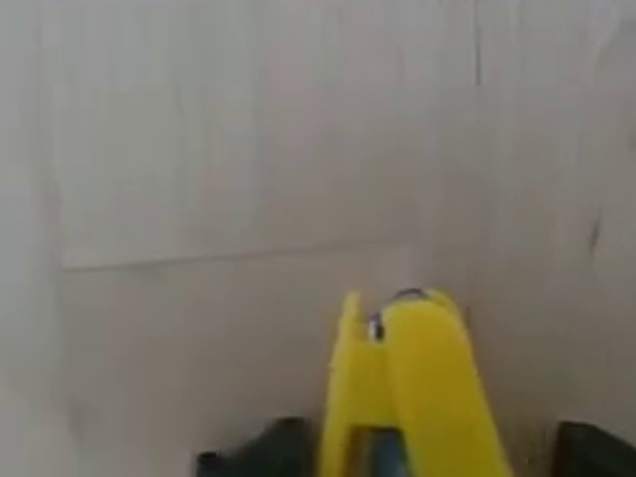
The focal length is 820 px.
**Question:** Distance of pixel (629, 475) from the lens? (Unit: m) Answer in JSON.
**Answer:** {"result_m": 0.083}

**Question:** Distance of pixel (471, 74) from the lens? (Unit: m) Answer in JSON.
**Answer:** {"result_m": 0.092}

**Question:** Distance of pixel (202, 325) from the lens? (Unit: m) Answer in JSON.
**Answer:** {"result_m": 0.097}

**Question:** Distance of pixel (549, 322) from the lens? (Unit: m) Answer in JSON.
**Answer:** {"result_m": 0.092}

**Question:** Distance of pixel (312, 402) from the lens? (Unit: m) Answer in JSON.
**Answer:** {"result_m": 0.096}

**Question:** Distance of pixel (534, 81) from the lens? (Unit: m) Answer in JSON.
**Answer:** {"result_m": 0.092}

